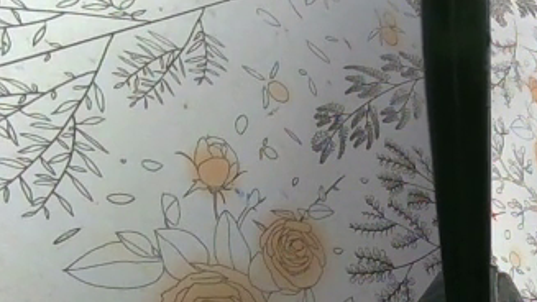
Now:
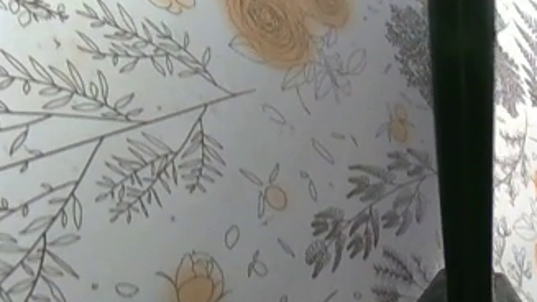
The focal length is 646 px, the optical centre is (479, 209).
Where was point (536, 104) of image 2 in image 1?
[524, 14]
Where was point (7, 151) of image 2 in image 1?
[30, 43]
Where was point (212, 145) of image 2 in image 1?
[214, 43]
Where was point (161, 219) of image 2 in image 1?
[175, 106]
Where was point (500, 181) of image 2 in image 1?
[493, 84]
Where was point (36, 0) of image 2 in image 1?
out of view
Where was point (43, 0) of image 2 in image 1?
out of view
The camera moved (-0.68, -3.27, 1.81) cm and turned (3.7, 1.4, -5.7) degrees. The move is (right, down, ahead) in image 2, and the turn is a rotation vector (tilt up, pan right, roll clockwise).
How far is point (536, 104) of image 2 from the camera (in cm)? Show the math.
In image 1: (524, 14)
Lens distortion: small
With the camera's turn undone = (524, 14) rotated by (-3.7, -1.4, 5.7) degrees = (524, 63)
Disparity in y = 63 - 104 = -41 px
Pixels from centre = 63 - 209 = -146 px
Depth = (focal length * move down - pixels from centre * move ahead) / disparity = (646 * (-3.27) - (-146) * 1.81) / (-41) = (-2112.42 - (-264.26)) / (-41) = -1848.16 / (-41) = 45.1 cm
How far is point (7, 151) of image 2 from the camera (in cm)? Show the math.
In image 1: (30, 43)
Lens distortion: too large to triangulate
Depth by eye: about 15.9 cm
